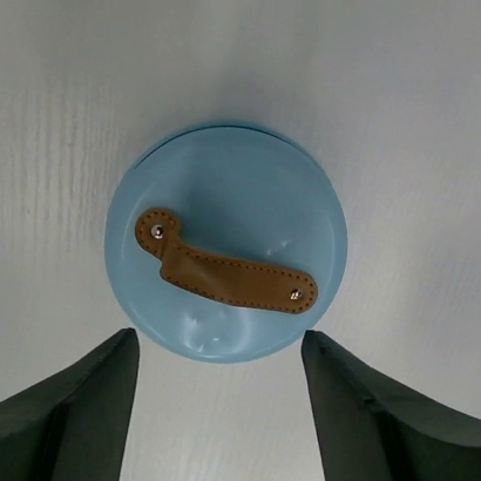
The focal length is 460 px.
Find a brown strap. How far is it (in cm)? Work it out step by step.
Location: (236, 282)
Edges: (135, 231), (306, 309)
Size in pixels = sqrt((306 - 135)**2 + (309 - 231)**2) = 188 px
Physical size ~ 7.9 cm
Distance from the camera = focal length * physical size / size in pixels = 460 * 7.9 / 188 = 19.3 cm
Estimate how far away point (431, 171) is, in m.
0.208
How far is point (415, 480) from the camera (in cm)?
6.8
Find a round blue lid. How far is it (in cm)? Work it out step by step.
Location: (249, 196)
Edges: (104, 242), (346, 242)
Size in pixels = 346 - 104 = 242 px
Physical size ~ 10.5 cm
Distance from the camera = focal length * physical size / size in pixels = 460 * 10.5 / 242 = 20.0 cm
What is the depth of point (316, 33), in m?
0.184
